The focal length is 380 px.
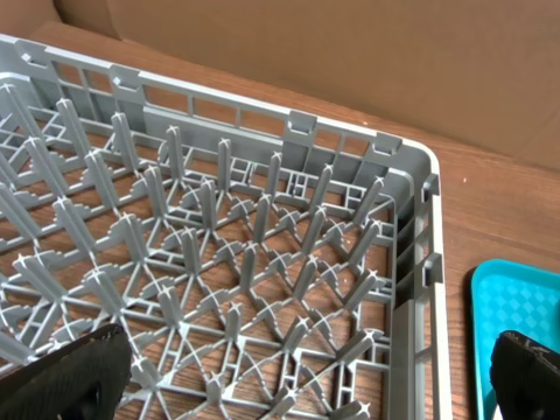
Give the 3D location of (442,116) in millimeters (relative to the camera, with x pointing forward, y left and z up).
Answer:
(543, -242, 140)

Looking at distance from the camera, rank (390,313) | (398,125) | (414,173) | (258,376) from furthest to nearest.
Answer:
(398,125) → (414,173) → (390,313) → (258,376)

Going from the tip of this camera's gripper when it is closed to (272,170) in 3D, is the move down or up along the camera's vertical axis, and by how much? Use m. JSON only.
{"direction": "up", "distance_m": 0.075}

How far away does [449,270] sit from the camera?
0.44m

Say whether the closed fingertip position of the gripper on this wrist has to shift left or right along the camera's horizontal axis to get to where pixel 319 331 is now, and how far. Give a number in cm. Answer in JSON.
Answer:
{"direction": "right", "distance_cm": 3.1}

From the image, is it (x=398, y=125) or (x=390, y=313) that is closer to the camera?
(x=390, y=313)

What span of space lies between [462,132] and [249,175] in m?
0.34

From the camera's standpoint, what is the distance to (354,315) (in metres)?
0.38

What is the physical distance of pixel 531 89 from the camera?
47.0cm

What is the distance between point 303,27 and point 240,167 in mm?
213

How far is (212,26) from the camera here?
0.55 metres

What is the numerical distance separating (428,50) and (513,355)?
1.572ft

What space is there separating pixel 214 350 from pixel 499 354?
0.30 meters

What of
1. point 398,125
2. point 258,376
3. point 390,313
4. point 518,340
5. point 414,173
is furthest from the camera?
point 398,125

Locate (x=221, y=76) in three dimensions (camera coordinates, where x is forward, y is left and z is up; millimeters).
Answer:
(586, 88, 203)

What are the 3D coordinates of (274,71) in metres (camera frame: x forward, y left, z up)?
(0.575, 0.007, 0.209)

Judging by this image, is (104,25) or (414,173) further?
(104,25)

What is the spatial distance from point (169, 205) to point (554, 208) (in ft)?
1.74

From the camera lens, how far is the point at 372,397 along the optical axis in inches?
13.72

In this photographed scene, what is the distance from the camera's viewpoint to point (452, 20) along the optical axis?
0.44 metres

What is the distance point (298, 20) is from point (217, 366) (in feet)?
1.41

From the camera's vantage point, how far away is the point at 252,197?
451mm

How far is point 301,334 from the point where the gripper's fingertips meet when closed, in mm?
227

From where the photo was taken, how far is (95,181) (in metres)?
0.39

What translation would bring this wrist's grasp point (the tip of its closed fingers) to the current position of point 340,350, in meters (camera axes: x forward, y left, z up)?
(0.249, -0.048, -0.095)

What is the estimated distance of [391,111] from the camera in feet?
1.85

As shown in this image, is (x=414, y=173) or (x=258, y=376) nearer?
(x=258, y=376)
